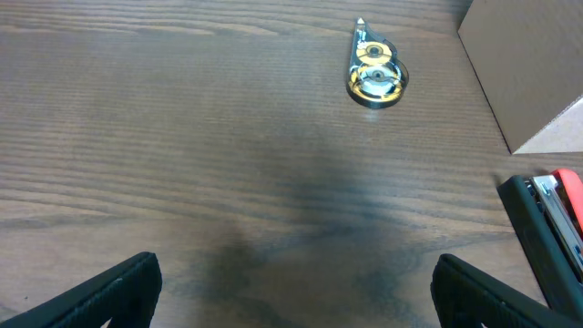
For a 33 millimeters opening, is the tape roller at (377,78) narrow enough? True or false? false
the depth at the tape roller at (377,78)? 22.8 centimeters
